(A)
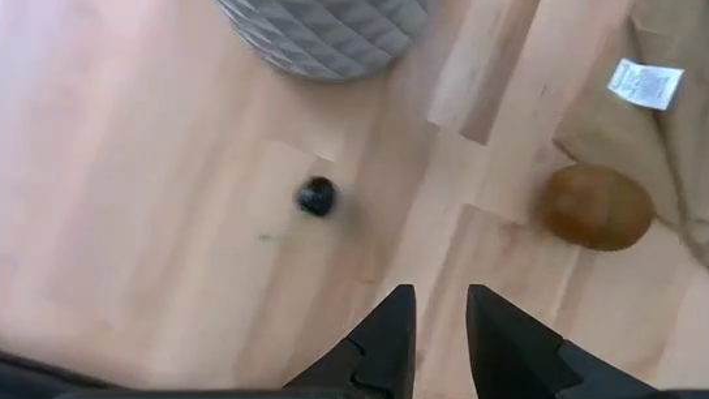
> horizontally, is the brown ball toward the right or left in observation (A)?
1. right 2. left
1. right
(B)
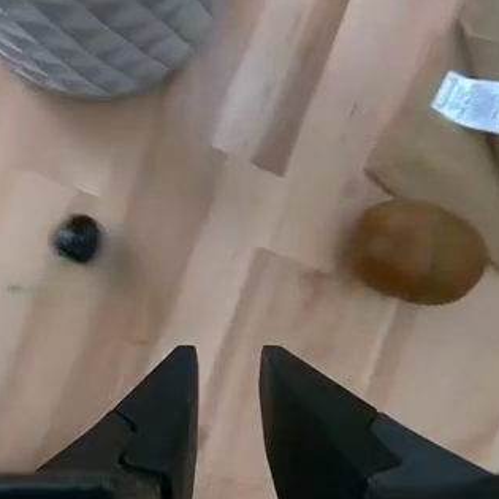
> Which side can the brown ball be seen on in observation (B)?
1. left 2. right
2. right
